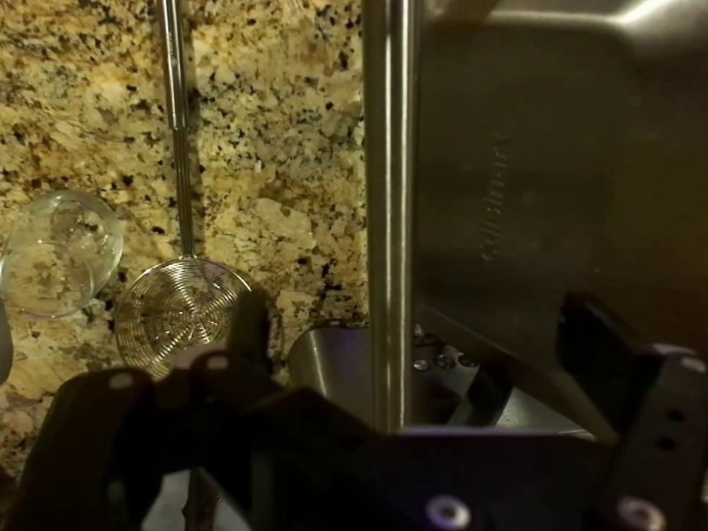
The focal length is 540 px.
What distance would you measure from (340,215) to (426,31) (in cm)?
24.4

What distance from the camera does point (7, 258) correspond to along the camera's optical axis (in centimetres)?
48.3

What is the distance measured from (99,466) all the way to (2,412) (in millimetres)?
613

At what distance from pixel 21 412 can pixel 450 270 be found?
50.7cm

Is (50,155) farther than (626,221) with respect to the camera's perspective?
Yes

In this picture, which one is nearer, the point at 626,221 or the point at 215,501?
the point at 626,221

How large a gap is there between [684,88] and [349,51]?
0.925ft

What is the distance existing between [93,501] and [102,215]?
17.62 inches

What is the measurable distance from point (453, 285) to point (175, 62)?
27.7cm

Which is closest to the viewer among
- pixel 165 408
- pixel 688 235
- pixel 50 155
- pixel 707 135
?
pixel 165 408

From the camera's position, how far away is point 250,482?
0.10 metres

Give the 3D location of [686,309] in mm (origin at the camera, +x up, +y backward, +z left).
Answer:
(-22, -288, -168)

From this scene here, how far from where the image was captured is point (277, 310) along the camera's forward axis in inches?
22.37

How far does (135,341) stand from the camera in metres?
0.55

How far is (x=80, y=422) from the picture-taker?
0.09m

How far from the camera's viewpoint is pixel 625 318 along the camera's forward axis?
0.30m

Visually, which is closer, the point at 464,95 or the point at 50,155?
the point at 464,95

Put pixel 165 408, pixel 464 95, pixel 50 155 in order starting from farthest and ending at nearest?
pixel 50 155 → pixel 464 95 → pixel 165 408

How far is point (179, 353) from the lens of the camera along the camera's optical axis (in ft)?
1.86

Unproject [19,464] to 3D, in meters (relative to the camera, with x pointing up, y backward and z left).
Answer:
(-0.236, -0.611, 0.395)

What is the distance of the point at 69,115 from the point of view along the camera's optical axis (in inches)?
17.25

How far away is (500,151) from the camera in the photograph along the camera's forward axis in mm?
300

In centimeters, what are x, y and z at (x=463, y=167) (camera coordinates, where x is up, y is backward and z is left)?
(5.6, -31.8, -6.3)
